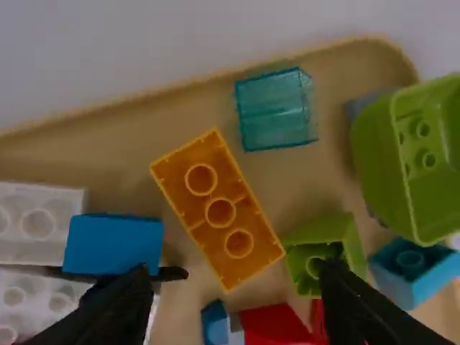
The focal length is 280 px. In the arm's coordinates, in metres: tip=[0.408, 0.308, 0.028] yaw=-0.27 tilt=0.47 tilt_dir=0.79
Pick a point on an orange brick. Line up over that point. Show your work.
Orange brick: at (200, 180)
Where the gripper would land: (223, 255)
Offset right in the image ≈ -0.009 m
Offset up in the image ≈ 0.032 m
Image right, in the arm's axes = (cos(yaw), sin(yaw)) = (cos(-0.27), sin(-0.27)) = (0.964, -0.267)
Image up, in the arm's axes = (-sin(yaw), cos(yaw)) = (0.267, 0.964)
Move = offset right × image right + offset up × image up = -0.009 × (0.964, -0.267) + 0.032 × (0.267, 0.964) = (0.000, 0.033) m
Goal = tip + move = (0.408, 0.308) + (0.000, 0.033) = (0.408, 0.341) m
Distance to move = √(0.000² + 0.033²) = 0.033 m
Lined up already (within 0.02 m)? 0.033 ≥ 0.02, so no
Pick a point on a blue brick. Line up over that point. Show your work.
Blue brick: at (411, 272)
Where the gripper would land: (223, 255)
Offset right in the image ≈ 0.101 m
Offset up in the image ≈ -0.019 m
Image right, in the arm's axes = (cos(yaw), sin(yaw)) = (cos(-0.27), sin(-0.27)) = (0.964, -0.267)
Image up, in the arm's axes = (-sin(yaw), cos(yaw)) = (0.267, 0.964)
Move = offset right × image right + offset up × image up = 0.101 × (0.964, -0.267) + (-0.019) × (0.267, 0.964) = (0.092, -0.045) m
Goal = tip + move = (0.408, 0.308) + (0.092, -0.045) = (0.500, 0.263) m
Distance to move = √(0.092² + (-0.045)²) = 0.102 m
Lined up already (within 0.02 m)? 0.102 ≥ 0.02, so no
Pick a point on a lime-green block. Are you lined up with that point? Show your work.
Lime-green block: at (405, 134)
Where the gripper would land: (223, 255)
Offset right in the image ≈ 0.093 m
Offset up in the image ≈ 0.052 m
Image right, in the arm's axes = (cos(yaw), sin(yaw)) = (cos(-0.27), sin(-0.27)) = (0.964, -0.267)
Image up, in the arm's axes = (-sin(yaw), cos(yaw)) = (0.267, 0.964)
Move = offset right × image right + offset up × image up = 0.093 × (0.964, -0.267) + 0.052 × (0.267, 0.964) = (0.104, 0.025) m
Goal = tip + move = (0.408, 0.308) + (0.104, 0.025) = (0.512, 0.333) m
Distance to move = √(0.104² + 0.025²) = 0.107 m
Lined up (within 0.02 m)? 0.107 ≥ 0.02, so no
